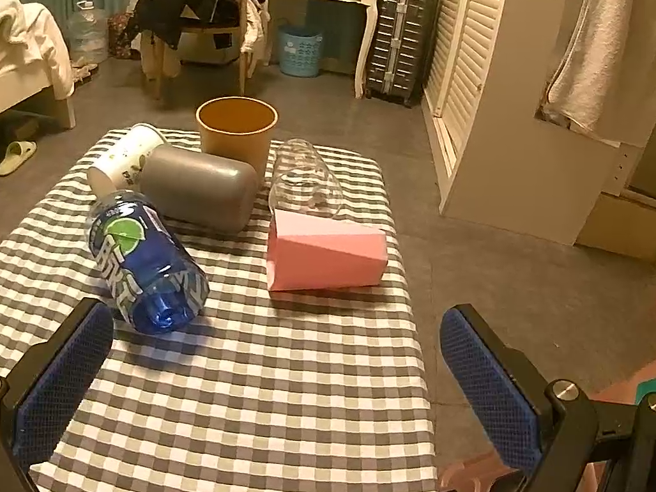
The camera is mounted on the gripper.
Taking its longest dimension, the grey cylindrical cup measures about 11.1 centimetres.
To grasp the grey cylindrical cup, the gripper must open about 6.7 centimetres.
Seen from the camera, the grey cylindrical cup lies at a depth of 35.6 centimetres.
